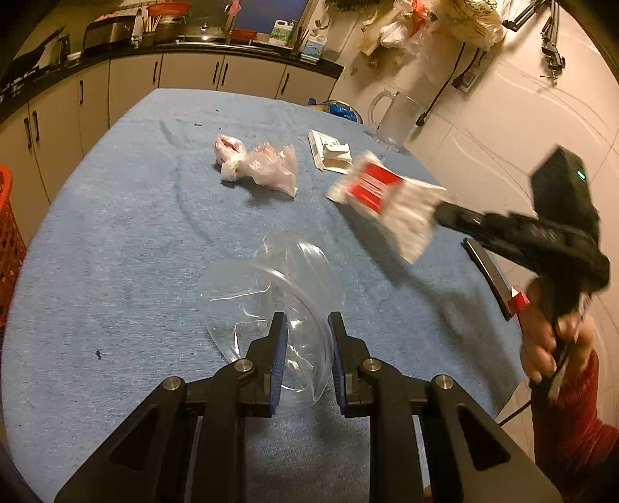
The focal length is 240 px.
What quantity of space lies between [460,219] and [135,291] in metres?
0.249

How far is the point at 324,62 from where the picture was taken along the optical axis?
1304 mm

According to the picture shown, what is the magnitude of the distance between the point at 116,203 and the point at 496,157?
2.573 ft

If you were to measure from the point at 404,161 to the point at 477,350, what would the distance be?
18.22 inches

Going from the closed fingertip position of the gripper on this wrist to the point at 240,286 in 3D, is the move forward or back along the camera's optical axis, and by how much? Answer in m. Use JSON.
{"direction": "forward", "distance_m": 0.026}

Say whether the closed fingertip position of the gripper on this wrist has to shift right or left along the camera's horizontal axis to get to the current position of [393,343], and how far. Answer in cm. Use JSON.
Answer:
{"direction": "right", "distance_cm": 7.1}

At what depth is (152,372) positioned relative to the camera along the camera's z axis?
0.103 m

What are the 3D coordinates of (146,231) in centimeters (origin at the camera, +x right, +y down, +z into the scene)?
(-12.9, -2.0, 15.7)

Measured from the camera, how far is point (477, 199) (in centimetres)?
53.2

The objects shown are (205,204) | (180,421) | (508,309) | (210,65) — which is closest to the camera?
(180,421)

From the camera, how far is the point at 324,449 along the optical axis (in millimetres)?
107

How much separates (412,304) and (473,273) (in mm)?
185

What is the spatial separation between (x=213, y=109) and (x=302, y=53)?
1.562 m

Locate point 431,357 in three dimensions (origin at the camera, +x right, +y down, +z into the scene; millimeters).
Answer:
(111, 90, 179)

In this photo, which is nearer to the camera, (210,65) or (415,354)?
(415,354)

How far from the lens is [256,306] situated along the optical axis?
15.0cm

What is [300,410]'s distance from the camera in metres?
0.120

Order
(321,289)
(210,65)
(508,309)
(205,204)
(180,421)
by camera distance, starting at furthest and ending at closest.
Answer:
(210,65), (508,309), (205,204), (321,289), (180,421)

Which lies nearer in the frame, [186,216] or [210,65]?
[186,216]

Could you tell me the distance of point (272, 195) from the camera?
0.242 meters

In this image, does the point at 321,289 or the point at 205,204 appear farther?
the point at 205,204

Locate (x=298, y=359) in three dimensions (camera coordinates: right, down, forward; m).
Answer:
(-0.006, 0.061, 0.134)

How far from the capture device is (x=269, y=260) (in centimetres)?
17.6

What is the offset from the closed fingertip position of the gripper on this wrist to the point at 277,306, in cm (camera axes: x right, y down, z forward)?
(-2.0, -0.3, 2.2)

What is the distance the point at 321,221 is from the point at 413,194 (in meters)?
0.097

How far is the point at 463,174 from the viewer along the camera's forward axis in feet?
1.863

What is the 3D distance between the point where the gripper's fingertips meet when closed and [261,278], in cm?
5.0
